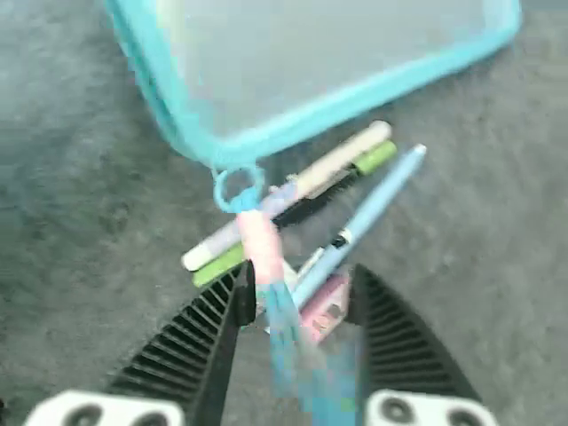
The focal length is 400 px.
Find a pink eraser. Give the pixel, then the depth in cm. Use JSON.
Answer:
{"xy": [327, 312], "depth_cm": 23.0}

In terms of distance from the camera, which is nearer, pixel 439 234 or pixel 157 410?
pixel 157 410

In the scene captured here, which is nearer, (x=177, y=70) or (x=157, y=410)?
(x=157, y=410)

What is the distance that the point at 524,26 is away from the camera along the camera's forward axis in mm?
248

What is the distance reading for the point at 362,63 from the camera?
9.20 inches

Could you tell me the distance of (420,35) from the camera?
0.238 m

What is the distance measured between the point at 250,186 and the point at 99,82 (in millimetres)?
97

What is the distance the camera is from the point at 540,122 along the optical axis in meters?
0.255

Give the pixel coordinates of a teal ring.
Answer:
(237, 188)

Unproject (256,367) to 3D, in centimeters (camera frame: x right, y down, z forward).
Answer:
(-2.2, 9.3, 24.1)

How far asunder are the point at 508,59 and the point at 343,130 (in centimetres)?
11.3

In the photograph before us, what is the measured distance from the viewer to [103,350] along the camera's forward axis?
0.228 meters

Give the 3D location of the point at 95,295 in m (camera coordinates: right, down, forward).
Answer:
(-0.110, 0.046, 0.224)

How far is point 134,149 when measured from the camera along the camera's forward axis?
8.65 inches

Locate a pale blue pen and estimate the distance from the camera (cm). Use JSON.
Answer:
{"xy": [373, 209], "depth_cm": 23.6}

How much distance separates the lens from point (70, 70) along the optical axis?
0.693 feet

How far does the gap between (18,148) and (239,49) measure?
128 mm

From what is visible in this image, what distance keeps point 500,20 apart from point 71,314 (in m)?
0.305

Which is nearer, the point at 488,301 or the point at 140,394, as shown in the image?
the point at 140,394

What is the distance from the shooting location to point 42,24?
207mm
